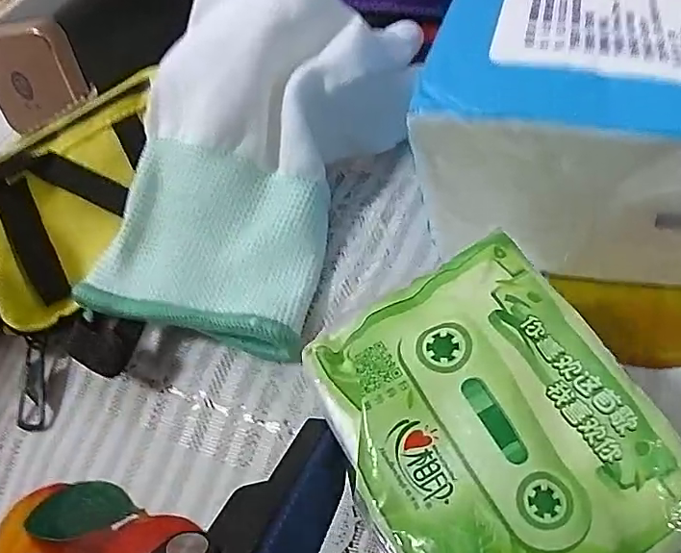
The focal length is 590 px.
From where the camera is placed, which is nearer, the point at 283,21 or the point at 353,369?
the point at 353,369

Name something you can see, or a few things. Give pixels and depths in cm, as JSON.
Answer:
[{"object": "green cuff", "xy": [218, 236], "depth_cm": 17.6}, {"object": "yellow pouch", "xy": [42, 220], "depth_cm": 19.0}, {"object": "blue-wrapped tissue block", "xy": [600, 76], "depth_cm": 12.5}, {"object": "green tissue pack", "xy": [514, 490], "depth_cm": 8.8}]

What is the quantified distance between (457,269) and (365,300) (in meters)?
0.054

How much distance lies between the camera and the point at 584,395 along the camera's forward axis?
9.5 cm

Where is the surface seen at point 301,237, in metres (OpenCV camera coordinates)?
(-0.012, -0.012, 0.179)

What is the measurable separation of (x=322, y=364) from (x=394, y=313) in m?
0.018

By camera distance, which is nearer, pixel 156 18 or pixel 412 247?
pixel 412 247

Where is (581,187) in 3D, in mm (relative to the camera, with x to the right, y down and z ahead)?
(56, -22, 131)

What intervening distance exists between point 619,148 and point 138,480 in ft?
0.487

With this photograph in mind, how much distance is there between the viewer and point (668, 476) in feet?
0.268

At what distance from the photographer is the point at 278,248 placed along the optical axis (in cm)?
17.7

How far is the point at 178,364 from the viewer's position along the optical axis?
0.558ft

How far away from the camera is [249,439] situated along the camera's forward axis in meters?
0.150

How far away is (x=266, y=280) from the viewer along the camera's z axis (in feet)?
0.558

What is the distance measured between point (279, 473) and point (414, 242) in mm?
97

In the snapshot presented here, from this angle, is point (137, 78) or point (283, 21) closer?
point (283, 21)

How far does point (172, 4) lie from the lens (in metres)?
0.285

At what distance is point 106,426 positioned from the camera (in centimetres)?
16.3
